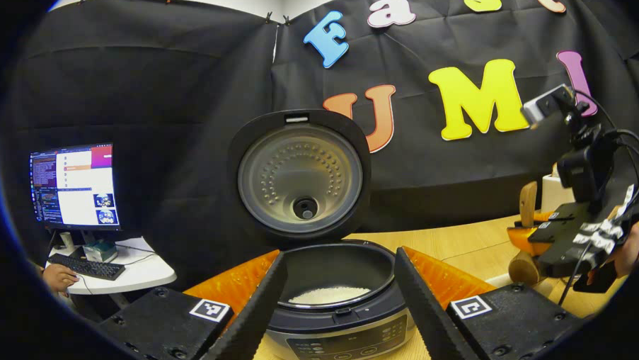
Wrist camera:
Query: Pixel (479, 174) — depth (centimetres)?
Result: 59.5 cm
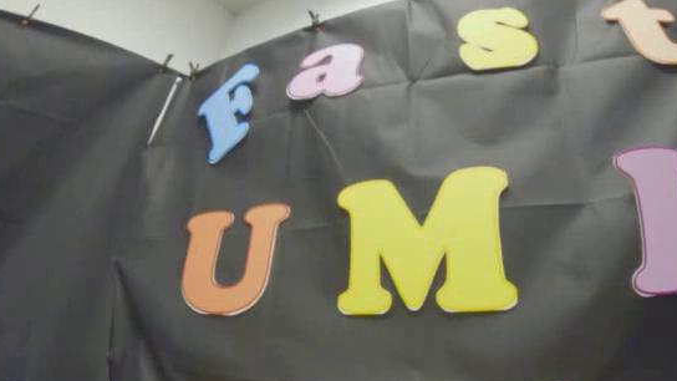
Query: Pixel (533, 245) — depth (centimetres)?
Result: 65.2 cm
